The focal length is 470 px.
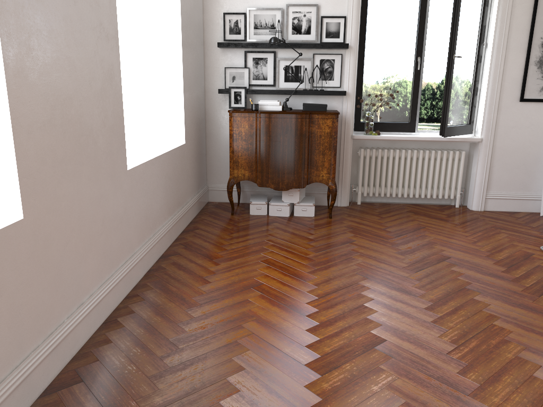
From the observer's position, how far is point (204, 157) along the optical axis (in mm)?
5925

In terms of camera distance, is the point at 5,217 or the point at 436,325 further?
the point at 436,325

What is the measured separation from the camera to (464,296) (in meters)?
3.46

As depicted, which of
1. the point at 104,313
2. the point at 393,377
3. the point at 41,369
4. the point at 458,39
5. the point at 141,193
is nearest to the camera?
the point at 41,369

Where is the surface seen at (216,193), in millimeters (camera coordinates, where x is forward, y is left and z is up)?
(6101, 712, 267)

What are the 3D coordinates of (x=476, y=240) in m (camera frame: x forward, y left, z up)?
(4.75, -2.07, -0.27)

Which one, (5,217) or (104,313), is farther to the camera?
(104,313)

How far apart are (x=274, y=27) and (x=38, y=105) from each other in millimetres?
3839

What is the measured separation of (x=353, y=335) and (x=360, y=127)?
12.0ft

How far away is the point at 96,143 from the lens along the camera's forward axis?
9.36 ft

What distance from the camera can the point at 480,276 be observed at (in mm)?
3824

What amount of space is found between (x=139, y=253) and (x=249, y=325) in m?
1.16

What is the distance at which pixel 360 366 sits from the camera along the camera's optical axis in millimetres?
2568

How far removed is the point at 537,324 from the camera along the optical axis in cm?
307

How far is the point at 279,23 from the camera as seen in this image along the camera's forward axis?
548cm

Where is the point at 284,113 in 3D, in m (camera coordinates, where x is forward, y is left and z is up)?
(5.08, -0.14, 1.08)

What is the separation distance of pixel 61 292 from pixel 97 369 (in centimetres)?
45

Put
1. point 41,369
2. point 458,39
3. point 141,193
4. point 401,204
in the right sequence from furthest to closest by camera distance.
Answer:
point 401,204 → point 458,39 → point 141,193 → point 41,369

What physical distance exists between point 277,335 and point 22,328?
4.60 feet

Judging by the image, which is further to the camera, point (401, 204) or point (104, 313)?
point (401, 204)

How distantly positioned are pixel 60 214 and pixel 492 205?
5162 mm

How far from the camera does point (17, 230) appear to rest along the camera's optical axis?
2097mm

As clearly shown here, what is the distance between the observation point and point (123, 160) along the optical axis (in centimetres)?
328
